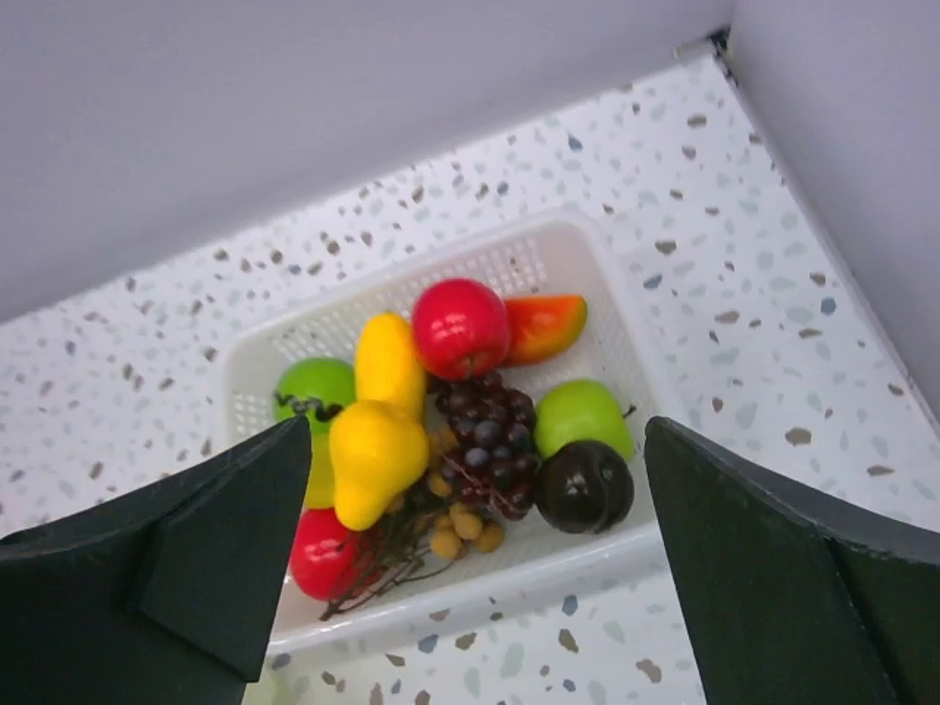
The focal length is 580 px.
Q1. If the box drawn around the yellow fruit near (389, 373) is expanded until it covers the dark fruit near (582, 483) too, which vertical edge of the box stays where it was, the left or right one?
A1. left

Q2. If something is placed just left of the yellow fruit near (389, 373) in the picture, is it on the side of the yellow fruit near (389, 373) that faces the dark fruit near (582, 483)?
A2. no

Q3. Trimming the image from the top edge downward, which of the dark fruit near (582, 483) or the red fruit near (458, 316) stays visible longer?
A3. the dark fruit

